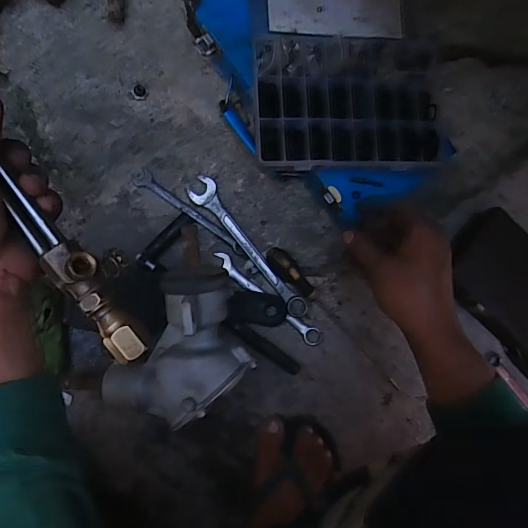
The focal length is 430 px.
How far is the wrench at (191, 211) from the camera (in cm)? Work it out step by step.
Opposite edges: (132, 178), (245, 254)
True span parallel to the image plane ≈ 16.3 cm
Apparent span = √((245 − 132)² + (254 − 178)²) = 136 px
Depth = focal length × true span ÷ apparent span = 430 × 16.3 ÷ 136 = 51.5 cm
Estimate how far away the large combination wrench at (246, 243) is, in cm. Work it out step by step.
Opposite edges: (188, 187), (301, 316)
True span parallel to the image plane ≈ 20.5 cm
Apparent span = √((301 − 188)² + (316 − 187)²) = 171 px
Depth = focal length × true span ÷ apparent span = 430 × 20.5 ÷ 171 = 51.5 cm
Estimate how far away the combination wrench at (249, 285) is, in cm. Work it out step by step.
Opposite edges: (215, 252), (319, 343)
True span parallel to the image plane ≈ 16.7 cm
Apparent span = √((319 − 215)² + (343 − 252)²) = 138 px
Depth = focal length × true span ÷ apparent span = 430 × 16.7 ÷ 138 = 52.0 cm
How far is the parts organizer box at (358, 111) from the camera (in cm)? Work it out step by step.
Opposite edges: (254, 105), (435, 106)
True span parallel to the image plane ≈ 18.8 cm
Apparent span = √((435 − 254)² + (106 − 105)²) = 181 px
Depth = focal length × true span ÷ apparent span = 430 × 18.8 ÷ 181 = 44.7 cm
